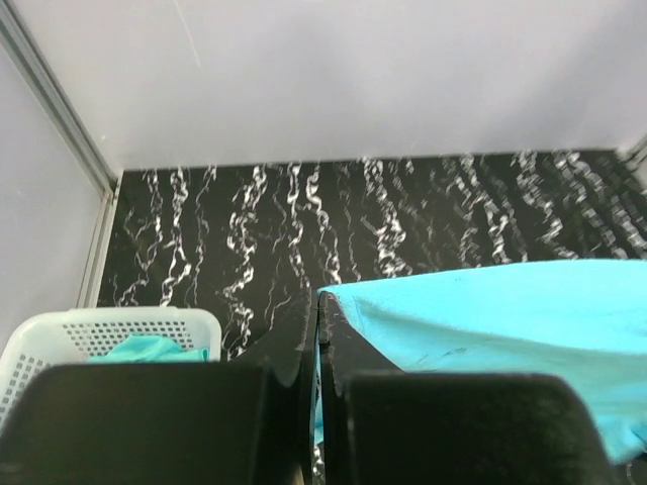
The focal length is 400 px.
Question: Give the depth of the point at (206, 103) relative to the camera.
Answer: About 68.0 centimeters.

Question: Report the depth value at the point at (469, 100).
Answer: About 74.8 centimeters.

Question: Quick one: the point at (197, 274) or the point at (15, 122), which is farther out from the camera?
Answer: The point at (197, 274).

